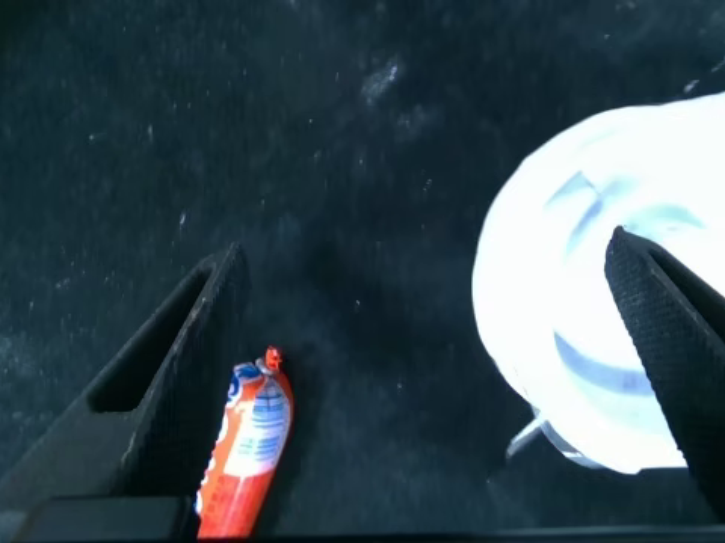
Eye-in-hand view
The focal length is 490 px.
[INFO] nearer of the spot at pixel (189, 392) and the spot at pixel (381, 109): the spot at pixel (189, 392)
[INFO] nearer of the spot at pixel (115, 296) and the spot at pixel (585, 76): the spot at pixel (585, 76)
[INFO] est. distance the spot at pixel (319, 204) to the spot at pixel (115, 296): 7.4 centimetres
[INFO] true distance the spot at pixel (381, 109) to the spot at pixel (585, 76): 6.0 centimetres
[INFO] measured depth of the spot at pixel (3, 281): 16.5 centimetres
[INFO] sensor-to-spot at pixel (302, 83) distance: 14.5 centimetres
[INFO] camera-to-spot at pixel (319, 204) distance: 15.2 centimetres
